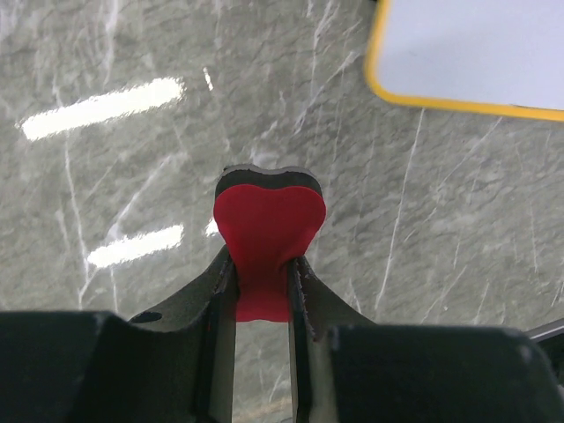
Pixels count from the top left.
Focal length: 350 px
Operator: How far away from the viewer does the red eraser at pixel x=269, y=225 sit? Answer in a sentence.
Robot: From the viewpoint of this photo, the red eraser at pixel x=269, y=225 is 11.8cm away.
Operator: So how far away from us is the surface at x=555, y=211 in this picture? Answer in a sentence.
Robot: The estimated depth of the surface at x=555, y=211 from the camera is 36.6cm.
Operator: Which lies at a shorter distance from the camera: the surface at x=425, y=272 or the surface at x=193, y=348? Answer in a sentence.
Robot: Between the surface at x=193, y=348 and the surface at x=425, y=272, the nearer to the camera turns out to be the surface at x=193, y=348.
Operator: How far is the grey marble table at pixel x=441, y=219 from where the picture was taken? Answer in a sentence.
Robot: From the viewpoint of this photo, the grey marble table at pixel x=441, y=219 is 34.3cm away.
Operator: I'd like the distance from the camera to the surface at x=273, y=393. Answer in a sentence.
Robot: The camera sees the surface at x=273, y=393 at a depth of 37.1cm.
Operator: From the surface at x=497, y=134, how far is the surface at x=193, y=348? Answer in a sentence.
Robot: A string stretched from the surface at x=497, y=134 to the surface at x=193, y=348 would measure 35.8cm.
